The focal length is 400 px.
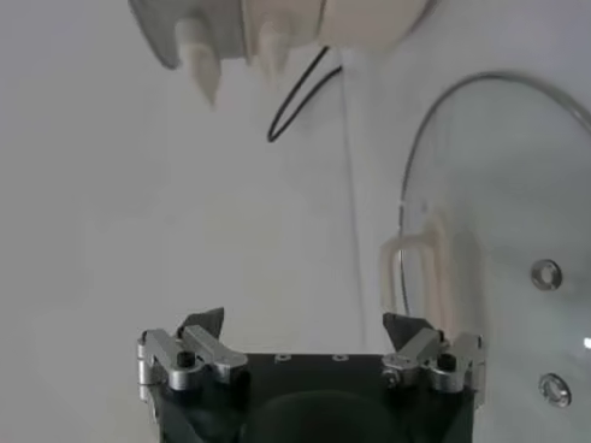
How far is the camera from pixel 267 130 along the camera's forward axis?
61.6 cm

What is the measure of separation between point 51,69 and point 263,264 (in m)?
0.432

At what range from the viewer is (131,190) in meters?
0.603

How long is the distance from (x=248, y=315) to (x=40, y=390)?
0.348 meters

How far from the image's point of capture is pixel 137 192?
23.79 inches

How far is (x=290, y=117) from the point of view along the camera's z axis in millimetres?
618

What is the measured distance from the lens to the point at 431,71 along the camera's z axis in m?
0.331

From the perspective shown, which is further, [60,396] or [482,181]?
[60,396]

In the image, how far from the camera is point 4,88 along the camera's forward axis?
572 mm

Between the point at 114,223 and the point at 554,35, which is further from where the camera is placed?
the point at 114,223

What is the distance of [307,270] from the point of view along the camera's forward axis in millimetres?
629

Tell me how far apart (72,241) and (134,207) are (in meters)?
0.108

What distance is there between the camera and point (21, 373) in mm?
601

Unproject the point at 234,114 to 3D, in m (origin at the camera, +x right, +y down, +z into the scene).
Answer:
(-0.096, -0.165, 0.612)

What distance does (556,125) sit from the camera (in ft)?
0.671

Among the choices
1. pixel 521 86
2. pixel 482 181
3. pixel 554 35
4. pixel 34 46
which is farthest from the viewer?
pixel 34 46

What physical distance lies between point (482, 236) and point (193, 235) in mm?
449

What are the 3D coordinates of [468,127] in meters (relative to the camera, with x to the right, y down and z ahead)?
(0.120, -0.065, 0.278)

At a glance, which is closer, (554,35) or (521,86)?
(554,35)

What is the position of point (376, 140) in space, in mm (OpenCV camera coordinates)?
(98, -99, 490)

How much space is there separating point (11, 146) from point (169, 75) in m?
0.260

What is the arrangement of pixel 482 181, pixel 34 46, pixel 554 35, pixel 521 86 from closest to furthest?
pixel 554 35 < pixel 521 86 < pixel 482 181 < pixel 34 46

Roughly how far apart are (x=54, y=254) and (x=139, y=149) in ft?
0.681
